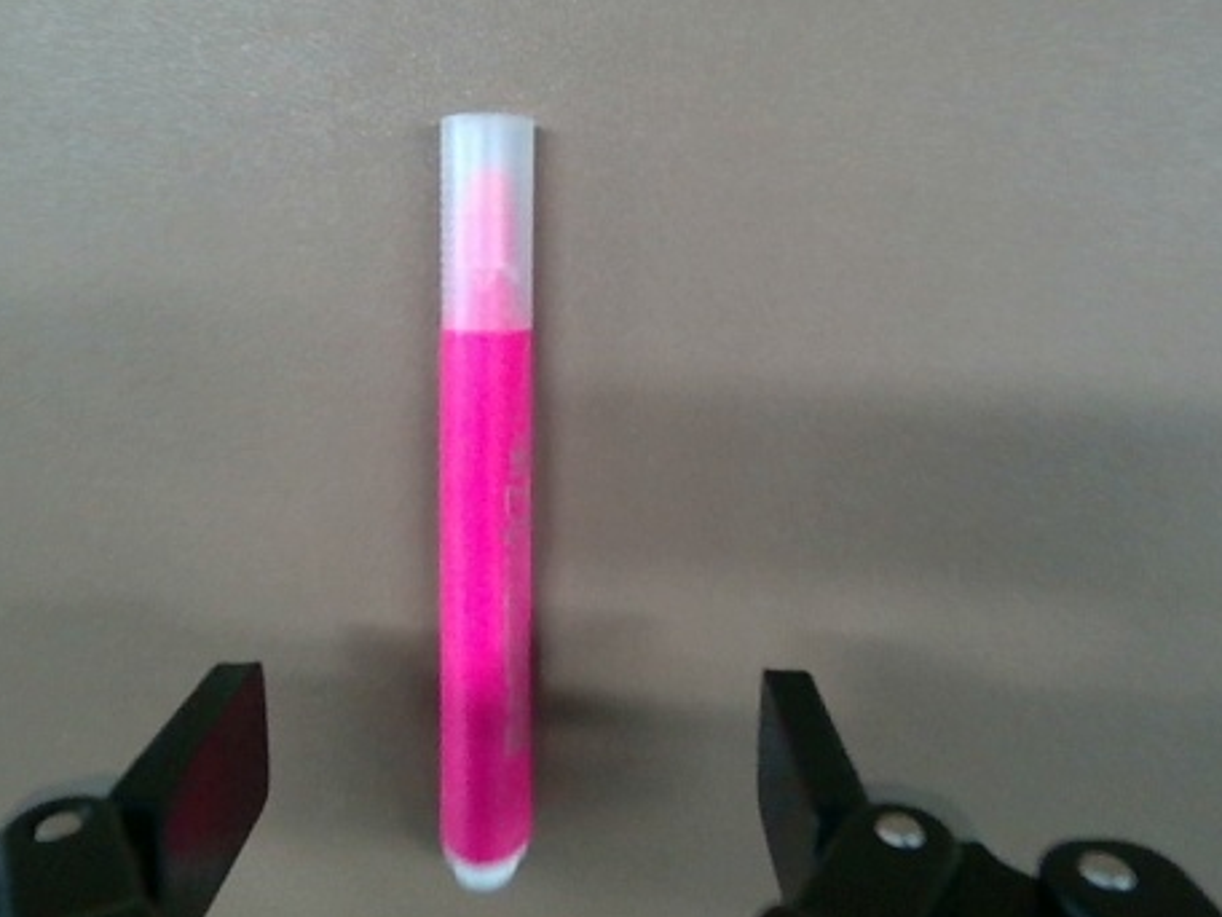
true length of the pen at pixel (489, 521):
131 mm
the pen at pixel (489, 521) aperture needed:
16 mm
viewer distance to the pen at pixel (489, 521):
172 mm
